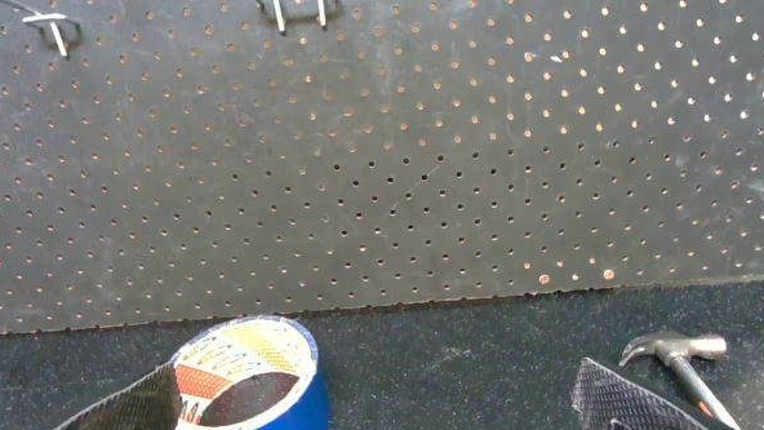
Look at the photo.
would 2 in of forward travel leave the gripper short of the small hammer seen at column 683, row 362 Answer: yes
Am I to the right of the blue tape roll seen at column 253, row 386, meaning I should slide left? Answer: yes
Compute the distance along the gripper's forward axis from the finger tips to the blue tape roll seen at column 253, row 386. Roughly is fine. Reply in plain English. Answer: Along where the gripper points, the separation between its tips and the blue tape roll seen at column 253, row 386 is 13 cm.
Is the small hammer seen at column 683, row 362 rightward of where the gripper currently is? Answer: yes
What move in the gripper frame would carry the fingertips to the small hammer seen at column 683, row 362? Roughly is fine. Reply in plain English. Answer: In gripper coordinates, the offset from the fingertips to the small hammer seen at column 683, row 362 is 19 cm right, 12 cm down and 12 cm forward.
